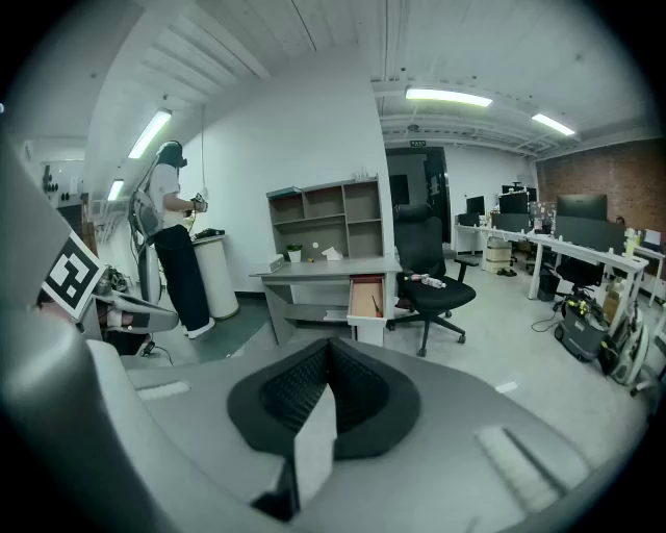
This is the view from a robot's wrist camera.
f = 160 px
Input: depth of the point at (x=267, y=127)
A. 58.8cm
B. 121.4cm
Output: B.
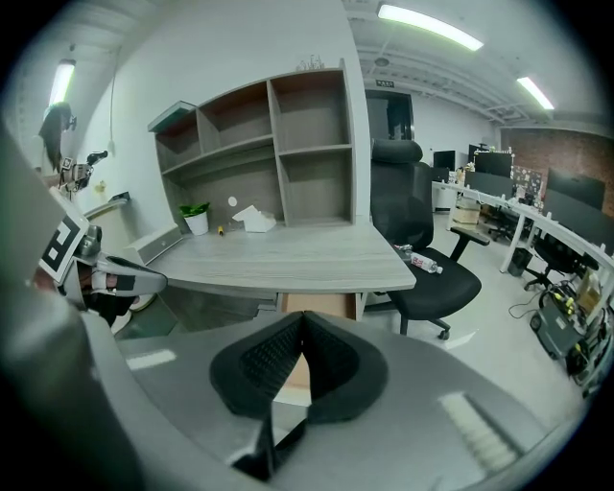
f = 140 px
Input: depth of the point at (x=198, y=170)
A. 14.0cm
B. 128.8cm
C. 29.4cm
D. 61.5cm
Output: D.
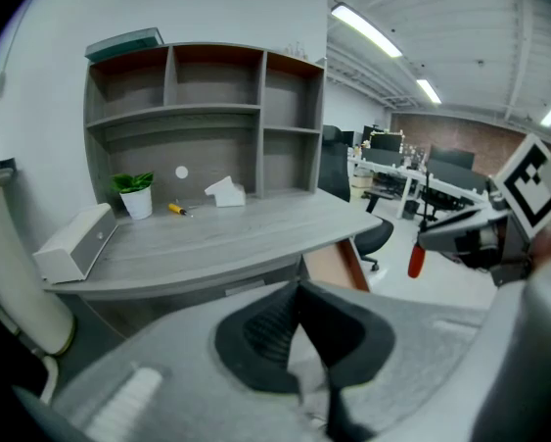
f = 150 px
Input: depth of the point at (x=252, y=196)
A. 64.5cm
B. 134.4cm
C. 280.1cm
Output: A.
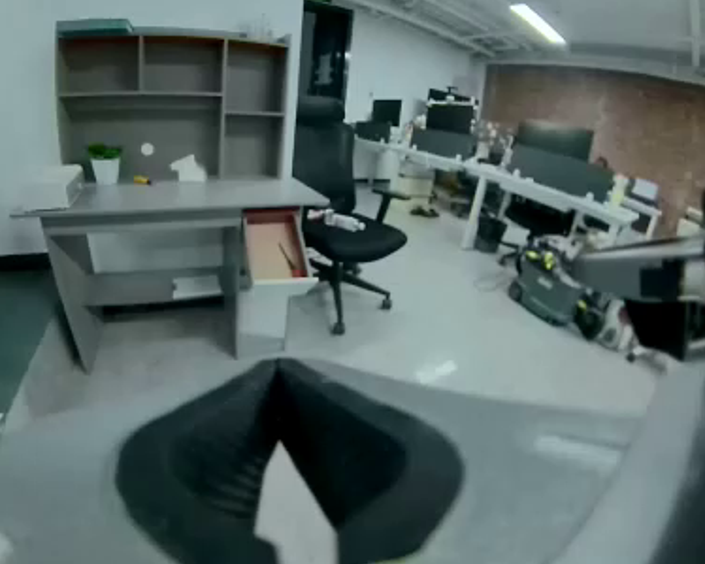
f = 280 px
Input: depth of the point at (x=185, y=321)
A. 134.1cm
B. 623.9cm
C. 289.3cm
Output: A.
